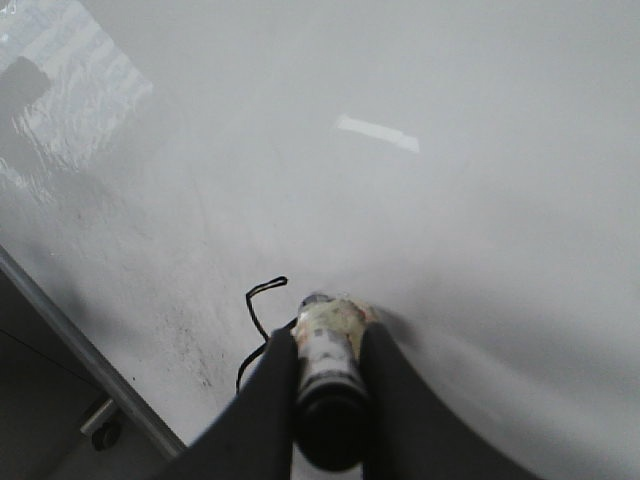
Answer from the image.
the spot at pixel column 593, row 187 distance from viewpoint (centimeters): 14.5
the spot at pixel column 492, row 197 distance from viewpoint (centimeters): 16.3
point-to-point distance the spot at pixel column 380, row 16–the spot at pixel column 492, row 197 (centimeters): 7.6
the spot at pixel column 460, row 69 camera depth (centimeters): 16.3
range to the spot at pixel column 54, row 178 (centimeters): 36.1
d(the spot at pixel column 520, row 263, the spot at pixel column 515, row 306) (centimeters): 1.5
camera-to-spot at pixel column 515, row 306 distance (centimeters): 16.3
the spot at pixel column 380, row 16 distance from lens (centimeters): 17.7
